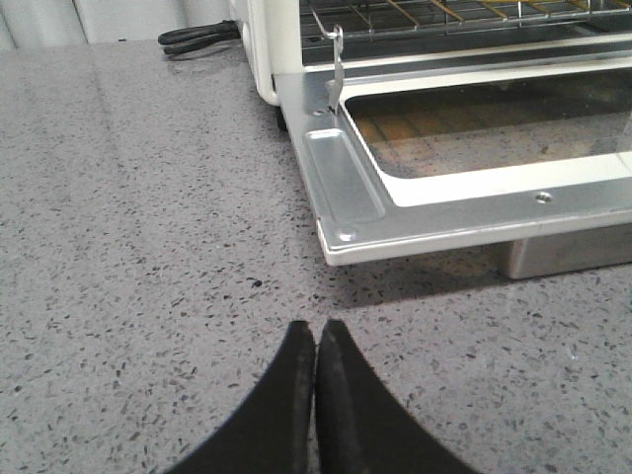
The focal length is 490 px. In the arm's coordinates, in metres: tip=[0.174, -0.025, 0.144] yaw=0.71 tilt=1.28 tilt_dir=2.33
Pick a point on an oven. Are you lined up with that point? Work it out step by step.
Oven: at (452, 123)
Spot straight below the gripper: (334, 445)
Gap right in the image: about 0.078 m
Gap up in the image: about 0.198 m
Image right, in the arm's axes = (cos(yaw), sin(yaw)) = (cos(0.71), sin(0.71)) = (0.758, 0.652)
Image up, in the arm's axes = (-sin(yaw), cos(yaw)) = (-0.652, 0.758)
Move = gap right * image right + gap up * image up = 0.078 * (0.758, 0.652) + 0.198 * (-0.652, 0.758) = (-0.070, 0.201) m
New position = tip + move = (0.174, -0.025) + (-0.070, 0.201) = (0.104, 0.176) m
Distance to move = sqrt((-0.070)^2 + 0.201^2) = 0.213 m
Lined up (within 0.02 m)? 0.213 >= 0.02, so no
